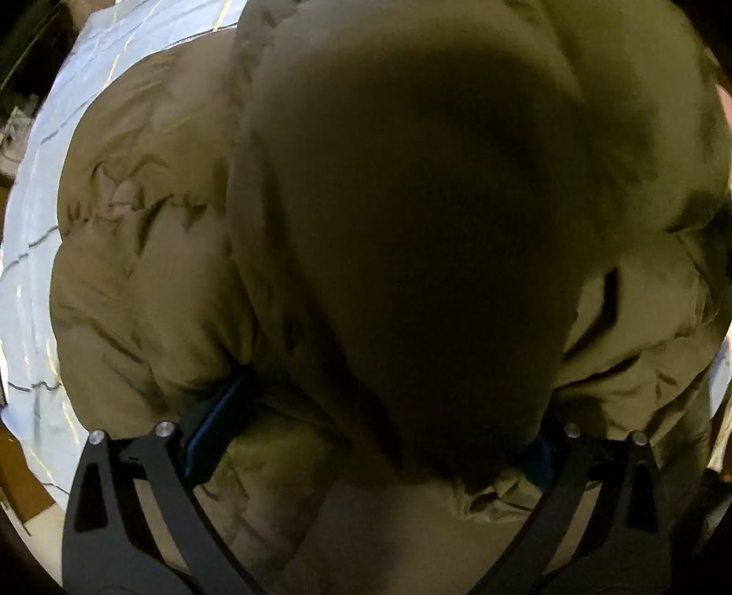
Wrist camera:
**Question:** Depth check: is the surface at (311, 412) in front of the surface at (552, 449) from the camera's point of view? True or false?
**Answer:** False.

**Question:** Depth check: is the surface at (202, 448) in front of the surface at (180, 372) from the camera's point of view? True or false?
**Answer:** True.

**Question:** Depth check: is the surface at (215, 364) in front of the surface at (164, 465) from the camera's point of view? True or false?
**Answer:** False.

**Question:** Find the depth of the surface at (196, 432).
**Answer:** 6.9cm.

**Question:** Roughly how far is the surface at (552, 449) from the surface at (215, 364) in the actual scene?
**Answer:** 11.9cm.

